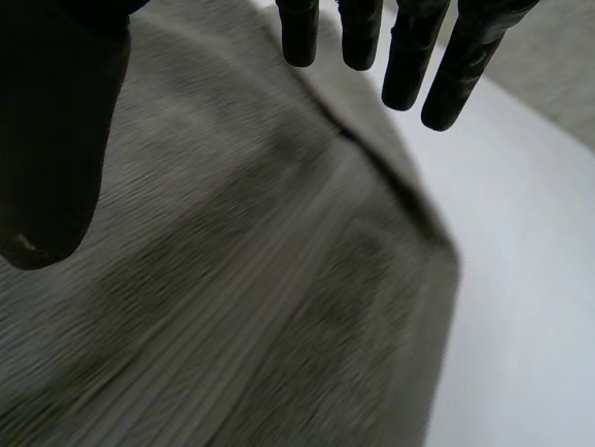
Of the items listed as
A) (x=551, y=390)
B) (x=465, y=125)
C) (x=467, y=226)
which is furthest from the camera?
(x=465, y=125)

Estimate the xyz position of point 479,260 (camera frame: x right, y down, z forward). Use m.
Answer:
(0.126, 0.025, 0.286)

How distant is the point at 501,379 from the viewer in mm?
225

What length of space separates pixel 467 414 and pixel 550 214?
0.812ft

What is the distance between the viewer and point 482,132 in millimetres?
435

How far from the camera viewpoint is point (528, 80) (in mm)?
567

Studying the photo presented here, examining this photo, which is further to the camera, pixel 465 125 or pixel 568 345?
pixel 465 125

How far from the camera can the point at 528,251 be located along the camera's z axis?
1.043ft

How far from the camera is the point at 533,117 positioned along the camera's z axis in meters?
0.557

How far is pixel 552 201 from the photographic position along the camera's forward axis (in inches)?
15.59

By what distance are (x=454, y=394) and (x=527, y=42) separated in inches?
20.64

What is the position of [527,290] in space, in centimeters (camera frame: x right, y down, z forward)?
(15.8, 4.6, 28.5)

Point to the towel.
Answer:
(243,309)

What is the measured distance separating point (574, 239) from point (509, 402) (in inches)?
8.47

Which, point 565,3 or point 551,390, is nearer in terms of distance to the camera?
point 551,390

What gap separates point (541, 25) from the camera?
529mm

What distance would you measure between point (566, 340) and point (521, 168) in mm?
204

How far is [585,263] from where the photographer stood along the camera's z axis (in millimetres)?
346
